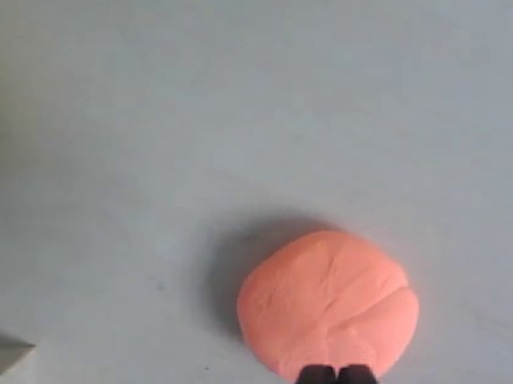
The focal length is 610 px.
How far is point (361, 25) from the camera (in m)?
0.169
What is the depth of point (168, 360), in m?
0.190
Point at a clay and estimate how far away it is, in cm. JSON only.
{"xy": [331, 302], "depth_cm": 17.0}
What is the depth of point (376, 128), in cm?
17.4
